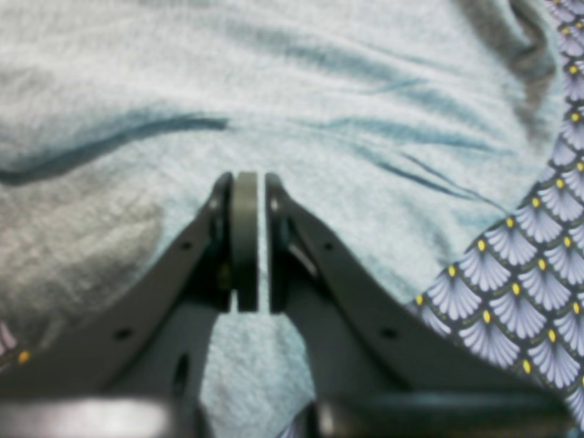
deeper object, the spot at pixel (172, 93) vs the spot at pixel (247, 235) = the spot at pixel (172, 93)
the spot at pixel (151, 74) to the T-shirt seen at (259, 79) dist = 0.059 m
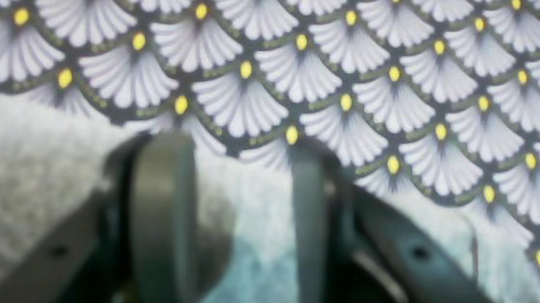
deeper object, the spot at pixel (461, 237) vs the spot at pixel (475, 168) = the spot at pixel (475, 168)
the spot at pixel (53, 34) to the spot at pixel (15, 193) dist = 0.069 m
